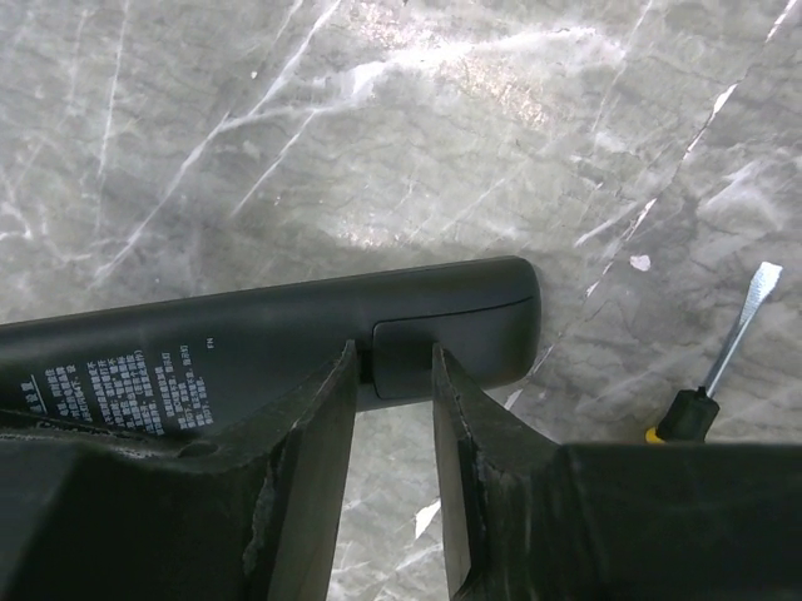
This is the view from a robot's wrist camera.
Distance of the screwdriver from the lens, in millimeters? Format: JSON
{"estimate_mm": 163}
Would you say the screwdriver is left or right of the gripper? Format: JSON
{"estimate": "right"}
